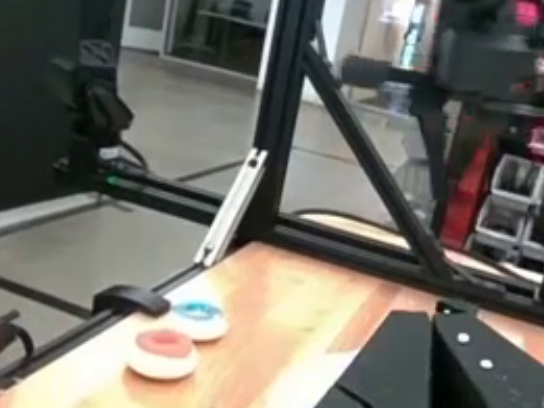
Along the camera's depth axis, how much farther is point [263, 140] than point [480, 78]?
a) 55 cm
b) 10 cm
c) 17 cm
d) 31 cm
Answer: d
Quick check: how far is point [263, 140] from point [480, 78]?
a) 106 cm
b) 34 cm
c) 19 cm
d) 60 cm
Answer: b
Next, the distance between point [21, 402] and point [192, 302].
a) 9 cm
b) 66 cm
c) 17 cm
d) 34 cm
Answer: c
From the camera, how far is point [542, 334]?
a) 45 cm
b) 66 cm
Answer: b
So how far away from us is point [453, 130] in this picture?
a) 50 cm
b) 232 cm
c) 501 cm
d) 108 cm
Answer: a
